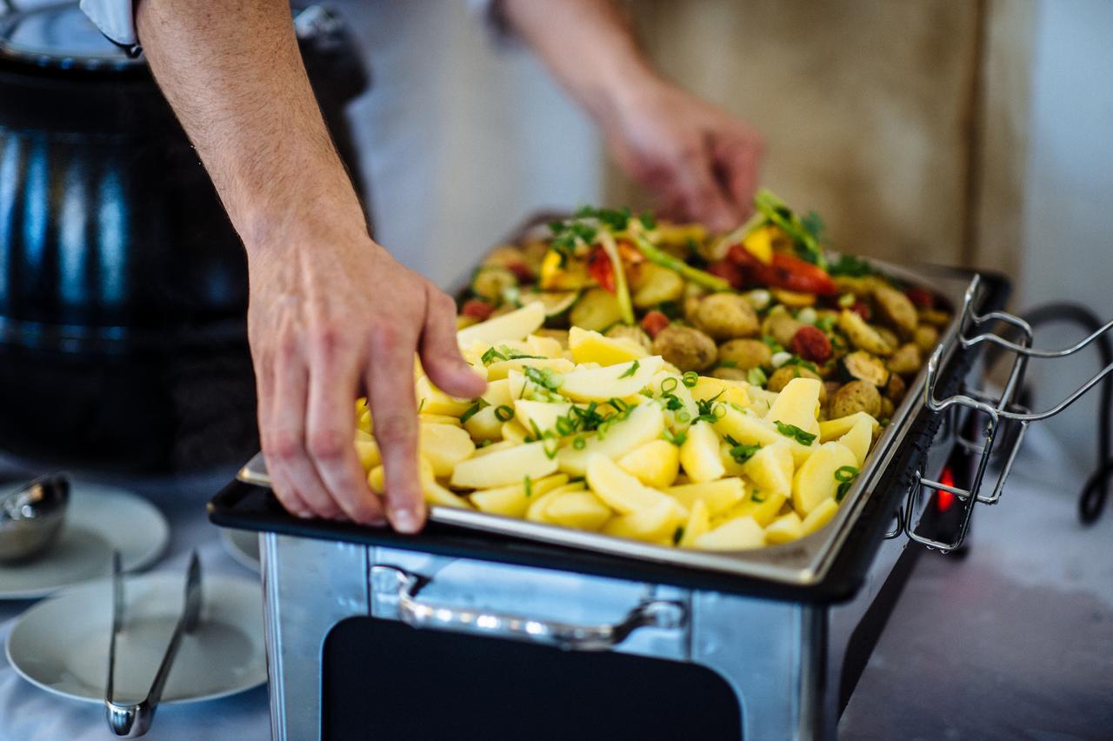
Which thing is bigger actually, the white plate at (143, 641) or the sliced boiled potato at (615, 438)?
The white plate.
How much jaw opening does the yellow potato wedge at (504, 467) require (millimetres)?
Approx. 22mm.
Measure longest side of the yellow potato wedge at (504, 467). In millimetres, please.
Approx. 64mm.
